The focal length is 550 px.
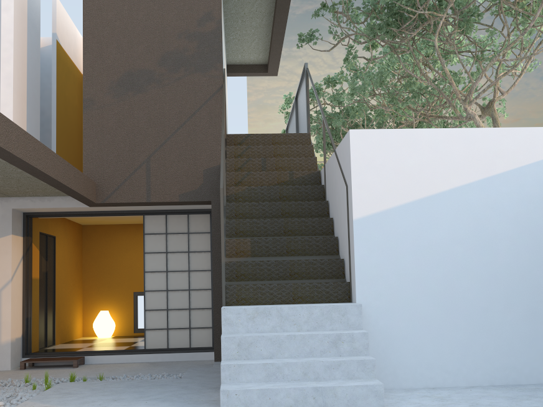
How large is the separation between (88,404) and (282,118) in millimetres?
16289

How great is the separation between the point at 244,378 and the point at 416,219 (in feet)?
6.64

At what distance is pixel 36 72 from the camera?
8146 mm

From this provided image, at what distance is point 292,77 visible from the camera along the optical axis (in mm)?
19916

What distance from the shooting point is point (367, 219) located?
4.76 m

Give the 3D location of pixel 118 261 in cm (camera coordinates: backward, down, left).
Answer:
(-1010, 107, 283)

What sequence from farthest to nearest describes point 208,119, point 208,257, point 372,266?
point 208,257, point 208,119, point 372,266

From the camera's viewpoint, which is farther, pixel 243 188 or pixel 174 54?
pixel 174 54

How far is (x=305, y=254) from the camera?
5376mm

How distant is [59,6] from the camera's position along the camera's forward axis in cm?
938

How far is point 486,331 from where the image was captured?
15.3 ft

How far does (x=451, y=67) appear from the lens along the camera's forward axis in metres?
18.8

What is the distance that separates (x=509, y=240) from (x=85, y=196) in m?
4.50

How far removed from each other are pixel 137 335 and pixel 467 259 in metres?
6.89

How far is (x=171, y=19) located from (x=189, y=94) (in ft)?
3.31

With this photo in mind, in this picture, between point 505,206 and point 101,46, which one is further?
point 101,46

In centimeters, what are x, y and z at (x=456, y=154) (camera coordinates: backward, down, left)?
(-490, -43, -163)

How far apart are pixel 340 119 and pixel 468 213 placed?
7.71m

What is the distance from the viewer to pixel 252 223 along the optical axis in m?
5.63

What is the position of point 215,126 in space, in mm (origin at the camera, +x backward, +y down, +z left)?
(-7011, -971, 702)

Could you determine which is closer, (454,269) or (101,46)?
(454,269)

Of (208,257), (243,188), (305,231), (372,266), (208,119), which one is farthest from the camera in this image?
(208,257)

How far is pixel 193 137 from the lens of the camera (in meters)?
6.97
